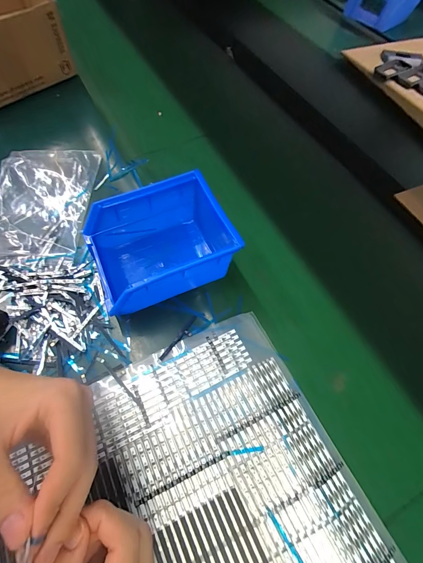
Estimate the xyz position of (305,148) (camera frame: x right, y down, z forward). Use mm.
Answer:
(144, -212, 481)

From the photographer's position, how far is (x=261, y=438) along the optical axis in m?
0.259

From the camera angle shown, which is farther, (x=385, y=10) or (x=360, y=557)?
(x=385, y=10)

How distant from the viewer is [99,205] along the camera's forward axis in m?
0.284

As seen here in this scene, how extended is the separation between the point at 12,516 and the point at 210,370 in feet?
0.578

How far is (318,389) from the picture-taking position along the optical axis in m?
0.299

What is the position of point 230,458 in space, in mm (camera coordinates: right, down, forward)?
(14, 152, 250)

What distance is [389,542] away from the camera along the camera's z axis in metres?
0.241

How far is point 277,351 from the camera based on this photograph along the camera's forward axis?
31.2 cm

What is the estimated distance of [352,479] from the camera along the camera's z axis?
0.258 meters

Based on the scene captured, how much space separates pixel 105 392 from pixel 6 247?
212 millimetres

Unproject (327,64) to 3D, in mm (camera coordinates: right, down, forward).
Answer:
(239, -463, 647)

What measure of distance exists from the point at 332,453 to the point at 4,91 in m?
0.645

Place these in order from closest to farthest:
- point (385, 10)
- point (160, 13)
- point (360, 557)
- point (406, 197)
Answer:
1. point (360, 557)
2. point (406, 197)
3. point (385, 10)
4. point (160, 13)

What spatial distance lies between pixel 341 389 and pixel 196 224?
9.40 inches

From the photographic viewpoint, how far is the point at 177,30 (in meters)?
0.793

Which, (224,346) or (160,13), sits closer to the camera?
(224,346)

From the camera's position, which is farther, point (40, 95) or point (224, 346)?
point (40, 95)

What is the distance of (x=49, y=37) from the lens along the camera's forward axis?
43.0 cm

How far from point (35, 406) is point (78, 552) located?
0.088 metres

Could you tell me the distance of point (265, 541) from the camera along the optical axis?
228 mm

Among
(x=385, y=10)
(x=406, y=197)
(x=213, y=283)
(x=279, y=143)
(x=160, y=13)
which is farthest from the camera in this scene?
(x=160, y=13)

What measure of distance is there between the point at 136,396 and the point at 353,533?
202 mm
